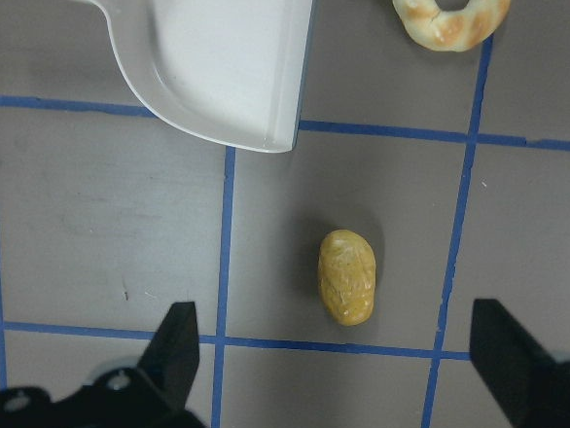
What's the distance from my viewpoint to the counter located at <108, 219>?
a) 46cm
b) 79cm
a

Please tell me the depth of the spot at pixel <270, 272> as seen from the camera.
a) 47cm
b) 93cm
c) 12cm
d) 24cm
a

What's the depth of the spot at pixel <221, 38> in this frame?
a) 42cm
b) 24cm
a

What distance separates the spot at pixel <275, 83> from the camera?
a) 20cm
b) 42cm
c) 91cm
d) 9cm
b

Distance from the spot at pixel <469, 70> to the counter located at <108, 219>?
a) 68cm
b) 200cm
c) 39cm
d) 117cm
c

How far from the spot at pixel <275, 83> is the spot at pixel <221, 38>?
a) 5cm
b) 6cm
b

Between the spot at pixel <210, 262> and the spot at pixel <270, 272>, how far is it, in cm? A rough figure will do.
6cm

